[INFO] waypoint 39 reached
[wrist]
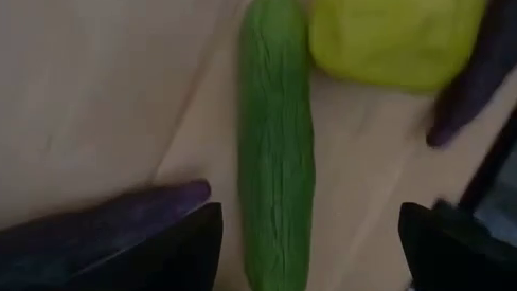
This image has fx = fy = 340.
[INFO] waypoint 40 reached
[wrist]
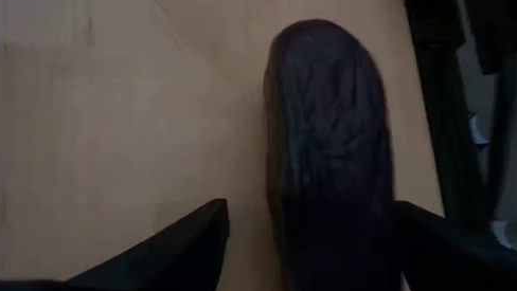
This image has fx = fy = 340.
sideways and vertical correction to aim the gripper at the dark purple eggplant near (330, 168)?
About 0.1 in to the right and 0.9 in up.

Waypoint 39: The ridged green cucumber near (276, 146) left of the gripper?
Yes.

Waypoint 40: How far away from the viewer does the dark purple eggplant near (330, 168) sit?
Roughly 3.6 in.

